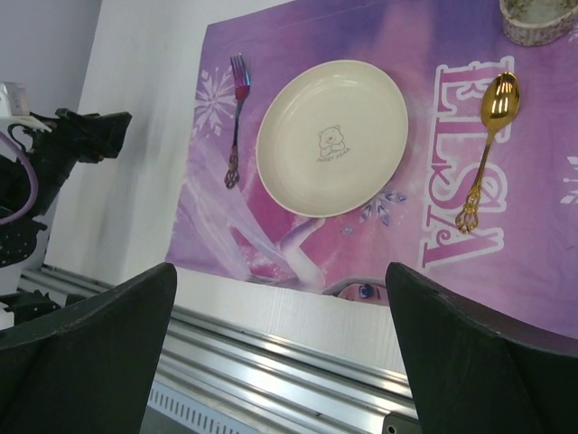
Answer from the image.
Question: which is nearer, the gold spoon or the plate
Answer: The gold spoon.

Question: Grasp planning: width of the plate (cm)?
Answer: 19.8 cm.

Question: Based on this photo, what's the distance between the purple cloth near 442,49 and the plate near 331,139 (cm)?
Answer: 16.1 cm.

